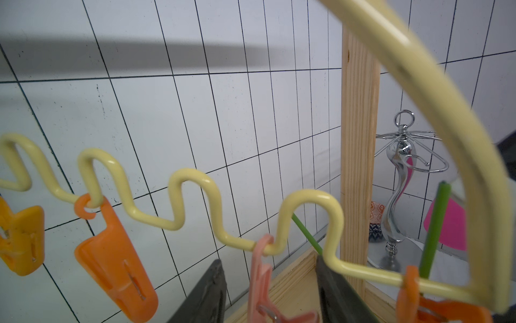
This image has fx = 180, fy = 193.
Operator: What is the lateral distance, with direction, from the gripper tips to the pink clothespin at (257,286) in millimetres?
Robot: Looks like 5 millimeters to the left.
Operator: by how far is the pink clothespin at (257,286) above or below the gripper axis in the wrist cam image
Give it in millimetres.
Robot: Moving 7 millimeters down aligns it.
